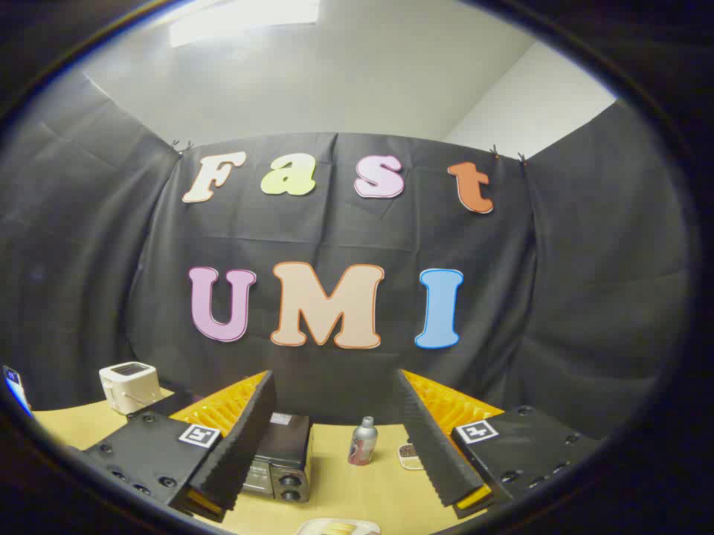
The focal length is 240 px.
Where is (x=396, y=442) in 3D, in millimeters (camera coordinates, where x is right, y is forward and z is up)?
(140, 565, -626)

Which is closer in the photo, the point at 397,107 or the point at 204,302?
the point at 204,302

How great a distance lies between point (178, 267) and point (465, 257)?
1.108m

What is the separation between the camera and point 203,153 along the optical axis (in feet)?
3.168

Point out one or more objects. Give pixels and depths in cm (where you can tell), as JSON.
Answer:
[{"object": "black toaster oven", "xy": [282, 457]}, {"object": "small flat dish", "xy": [409, 455]}, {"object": "red label", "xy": [361, 447], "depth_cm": 41.9}, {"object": "wooden table", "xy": [344, 487]}, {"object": "white toaster", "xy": [129, 385]}]

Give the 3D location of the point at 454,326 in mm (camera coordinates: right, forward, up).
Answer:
(328, 750, -223)

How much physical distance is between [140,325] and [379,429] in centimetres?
111.6

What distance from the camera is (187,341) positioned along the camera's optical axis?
29.32 inches

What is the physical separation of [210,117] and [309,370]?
7.768 ft

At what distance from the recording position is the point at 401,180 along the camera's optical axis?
34.32 inches

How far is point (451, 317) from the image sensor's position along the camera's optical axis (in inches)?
29.65

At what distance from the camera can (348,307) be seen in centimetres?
75.7

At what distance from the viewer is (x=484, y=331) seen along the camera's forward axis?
73.6 cm

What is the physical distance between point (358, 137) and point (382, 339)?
0.954m

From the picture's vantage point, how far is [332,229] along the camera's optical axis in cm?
82.2

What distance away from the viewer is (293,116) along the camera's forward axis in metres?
1.758

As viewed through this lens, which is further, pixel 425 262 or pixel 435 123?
pixel 435 123
